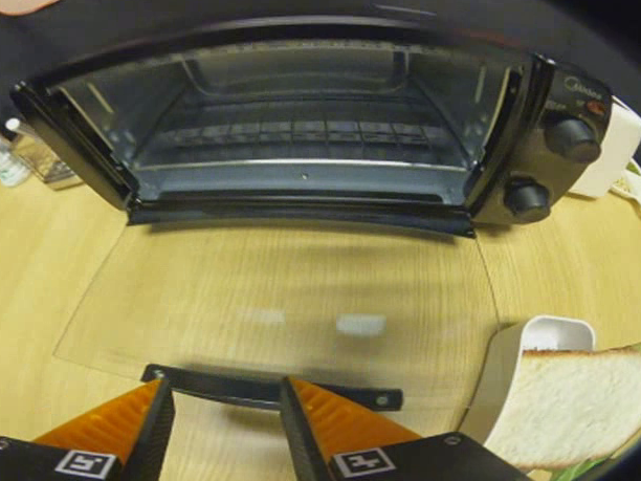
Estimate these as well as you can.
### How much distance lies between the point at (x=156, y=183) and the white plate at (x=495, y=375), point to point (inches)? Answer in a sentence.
The segment joining the point at (x=156, y=183) and the white plate at (x=495, y=375) has a length of 14.1 inches.

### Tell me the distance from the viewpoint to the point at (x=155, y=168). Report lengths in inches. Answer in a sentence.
The scene depth at the point at (x=155, y=168) is 12.0 inches.

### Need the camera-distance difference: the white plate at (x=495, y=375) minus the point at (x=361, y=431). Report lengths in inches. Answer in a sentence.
The depth gap between the point at (x=361, y=431) and the farther white plate at (x=495, y=375) is 4.3 inches.

